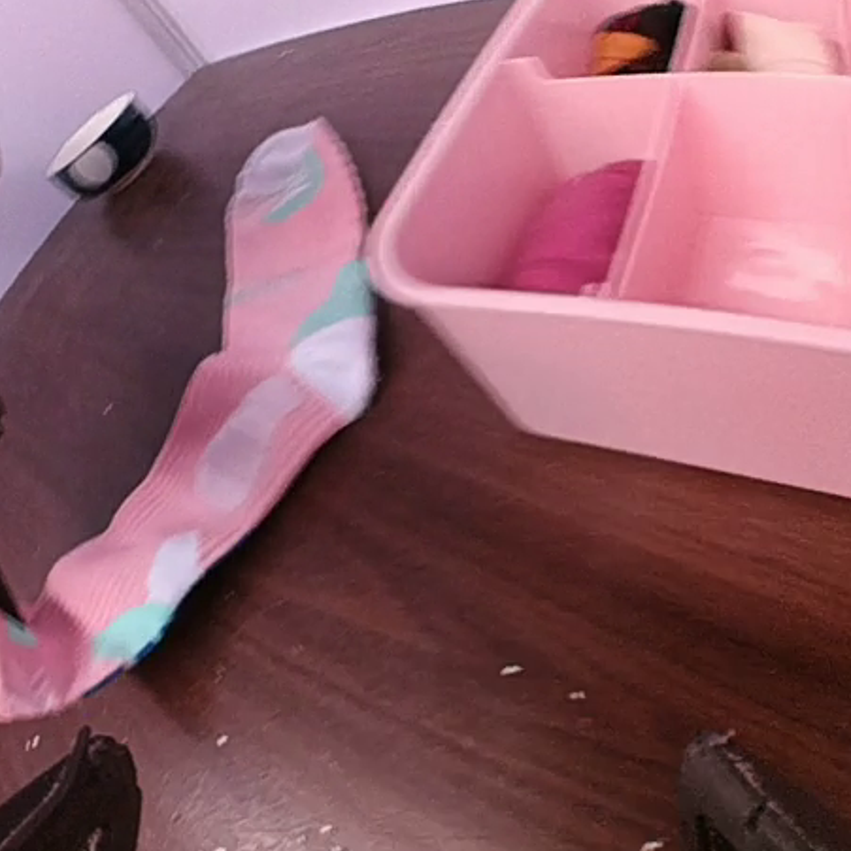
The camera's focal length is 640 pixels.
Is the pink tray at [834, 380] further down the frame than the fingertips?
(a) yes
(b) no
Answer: b
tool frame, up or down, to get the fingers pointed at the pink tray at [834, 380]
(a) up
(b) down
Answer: a
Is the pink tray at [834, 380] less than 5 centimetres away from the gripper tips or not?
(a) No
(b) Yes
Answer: a
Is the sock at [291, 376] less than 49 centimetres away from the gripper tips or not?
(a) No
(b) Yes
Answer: b
